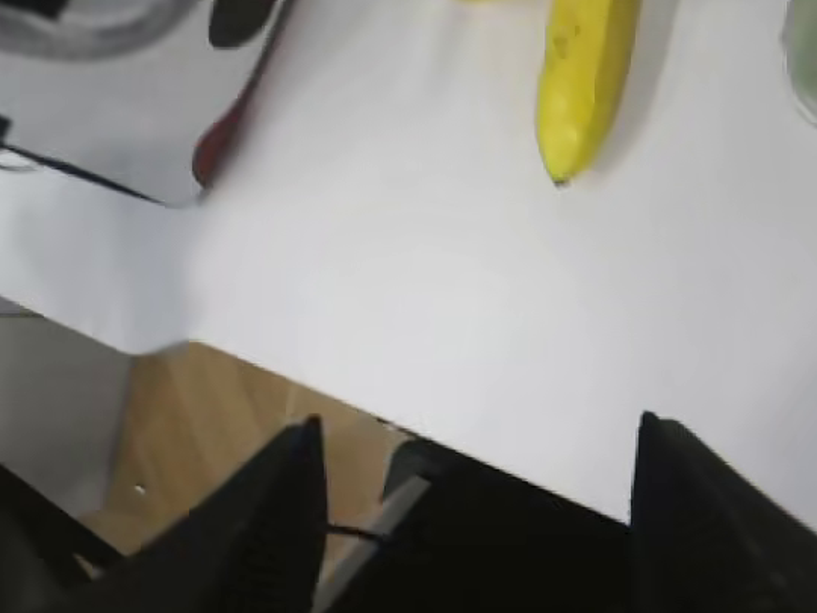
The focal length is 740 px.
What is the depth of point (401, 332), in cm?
38.1
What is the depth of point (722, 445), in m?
0.317
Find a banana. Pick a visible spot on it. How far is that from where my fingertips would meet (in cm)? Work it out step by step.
Where the fingertips would meet: pixel (476, 468), depth: about 12.1 cm
Banana: pixel (584, 62), depth: about 30.1 cm
Ahead = object depth - fingertip depth = 30.1 - 12.1 = 18.0 cm
Right of the fingertips: about 4.2 cm
Down from the fingertips: about -12.7 cm
Straight-line distance = sqrt(ahead^2 + right^2 + down^2) = sqrt(18.0^2 + 4.2^2 + (-12.7)^2) = 22.4 cm
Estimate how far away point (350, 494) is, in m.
1.355
